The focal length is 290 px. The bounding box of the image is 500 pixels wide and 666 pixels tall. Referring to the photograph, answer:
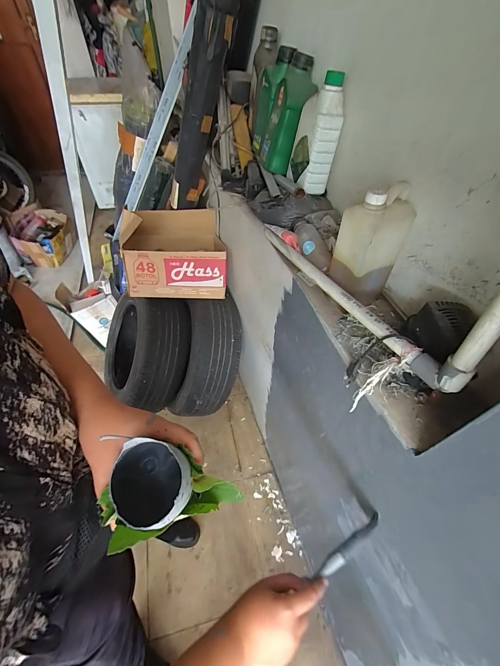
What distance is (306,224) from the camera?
0.614m

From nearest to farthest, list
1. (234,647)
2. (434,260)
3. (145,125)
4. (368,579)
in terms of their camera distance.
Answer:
(234,647) → (434,260) → (368,579) → (145,125)

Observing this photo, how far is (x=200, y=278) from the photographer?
1.058m

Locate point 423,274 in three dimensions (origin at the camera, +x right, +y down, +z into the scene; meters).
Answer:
(0.287, -0.098, 0.480)

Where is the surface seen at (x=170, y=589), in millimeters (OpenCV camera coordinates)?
(-274, 885, 1000)

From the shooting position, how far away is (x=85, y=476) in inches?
12.75

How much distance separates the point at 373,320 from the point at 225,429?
1082 mm

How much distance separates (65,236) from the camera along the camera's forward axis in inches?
76.20

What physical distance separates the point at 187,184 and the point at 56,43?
0.565 meters

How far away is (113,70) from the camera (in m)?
2.078

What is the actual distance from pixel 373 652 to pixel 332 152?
44.90 inches

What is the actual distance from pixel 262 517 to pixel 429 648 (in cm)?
76.5

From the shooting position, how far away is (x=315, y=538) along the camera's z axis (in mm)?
1077

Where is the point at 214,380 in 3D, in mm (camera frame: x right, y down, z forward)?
(-128, 174, 1055)

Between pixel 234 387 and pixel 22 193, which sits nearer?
pixel 234 387

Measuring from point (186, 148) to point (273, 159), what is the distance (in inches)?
16.57

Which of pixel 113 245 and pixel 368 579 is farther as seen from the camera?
pixel 113 245

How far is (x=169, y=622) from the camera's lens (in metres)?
0.943

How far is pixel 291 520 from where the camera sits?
3.730ft

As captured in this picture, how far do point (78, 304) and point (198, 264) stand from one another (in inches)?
28.17

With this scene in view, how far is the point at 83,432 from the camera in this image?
0.308 meters

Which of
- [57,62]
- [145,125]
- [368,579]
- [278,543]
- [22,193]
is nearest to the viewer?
[57,62]

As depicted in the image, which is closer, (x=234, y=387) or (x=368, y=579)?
(x=368, y=579)
